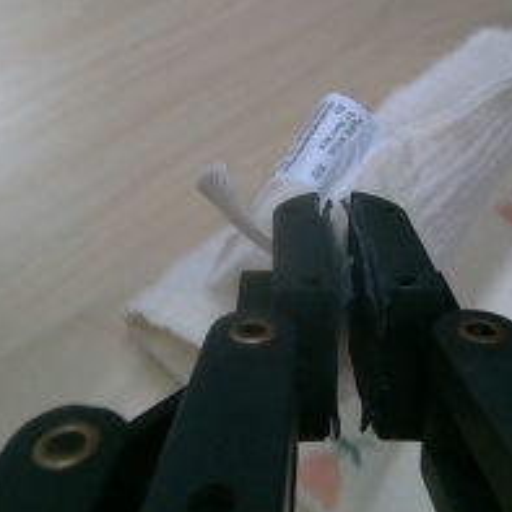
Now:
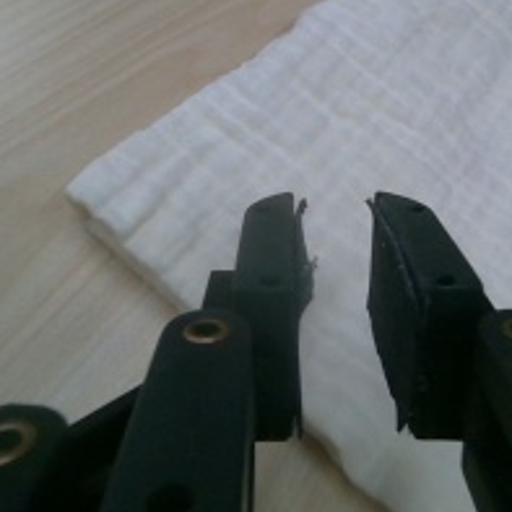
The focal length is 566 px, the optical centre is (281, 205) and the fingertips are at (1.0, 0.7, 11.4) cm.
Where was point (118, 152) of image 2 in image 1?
[166, 276]
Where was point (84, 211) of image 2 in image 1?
[141, 324]
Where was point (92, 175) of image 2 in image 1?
[147, 293]
